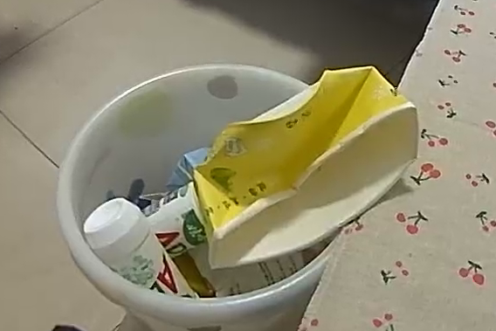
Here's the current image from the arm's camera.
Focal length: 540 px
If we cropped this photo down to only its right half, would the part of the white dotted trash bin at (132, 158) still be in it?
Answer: No.
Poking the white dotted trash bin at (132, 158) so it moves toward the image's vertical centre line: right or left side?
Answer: Left.
